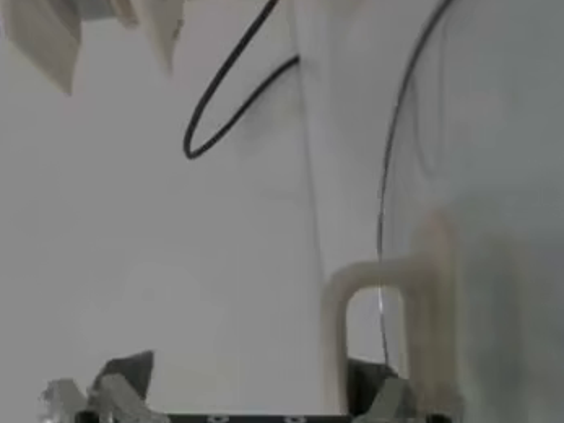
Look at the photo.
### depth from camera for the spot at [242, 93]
56.9 centimetres.

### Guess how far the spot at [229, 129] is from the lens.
55.8 centimetres.

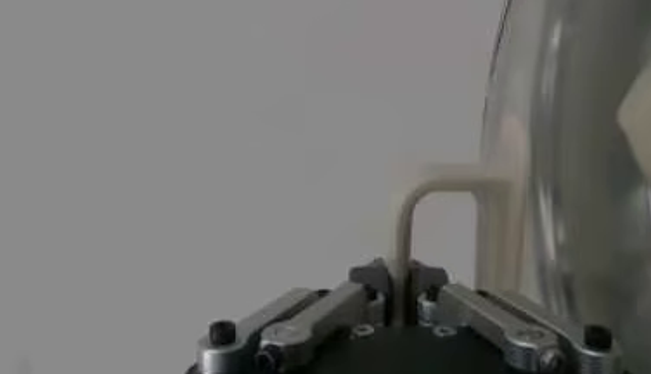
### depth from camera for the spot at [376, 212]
50.3 centimetres.

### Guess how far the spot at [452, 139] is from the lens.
48.9 centimetres.

